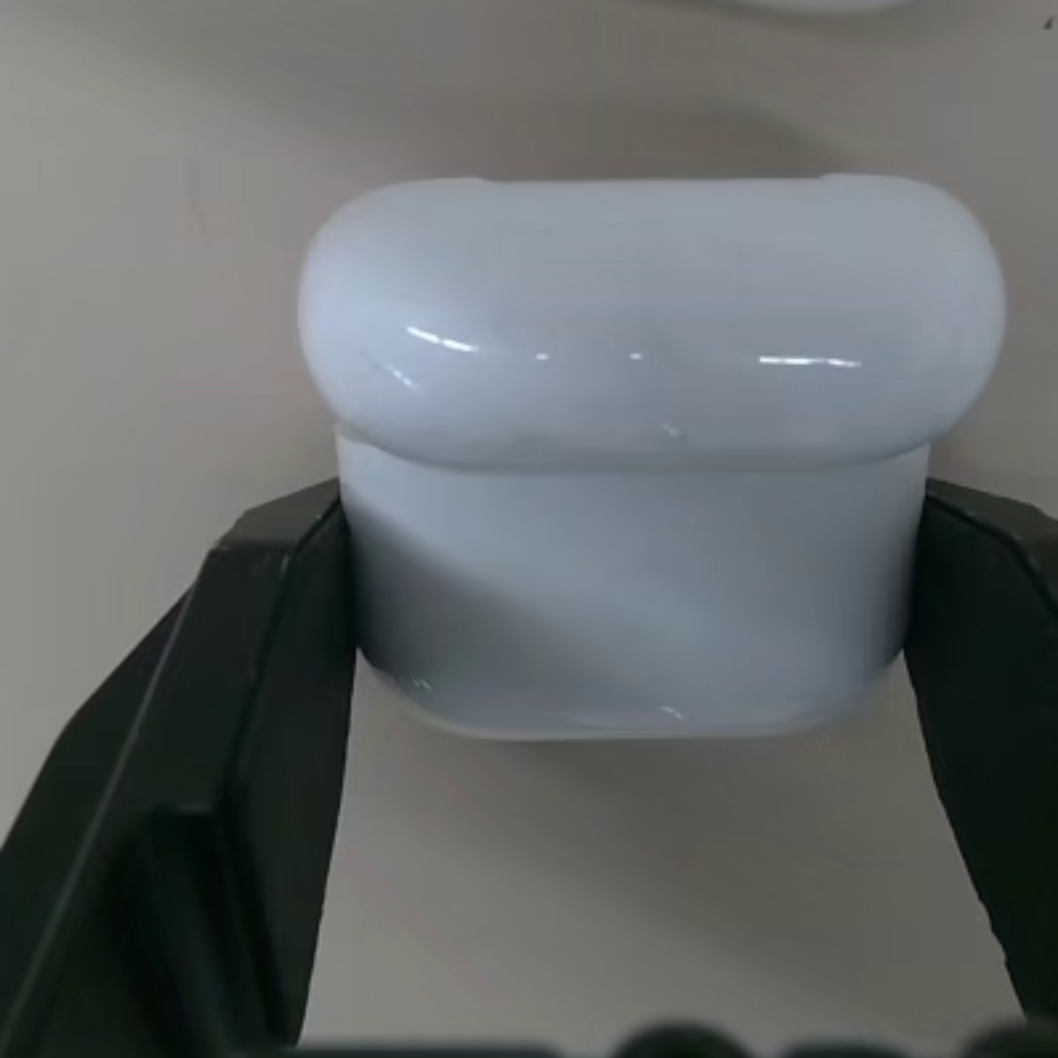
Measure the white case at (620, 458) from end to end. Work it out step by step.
True size ~ 4.6 cm
Endpoints: (340, 462), (925, 454)
Size in the image = sqrt((925 - 340)**2 + (462 - 454)**2) = 585 px
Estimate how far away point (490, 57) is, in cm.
9.3
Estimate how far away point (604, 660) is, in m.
0.09
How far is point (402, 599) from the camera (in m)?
0.09
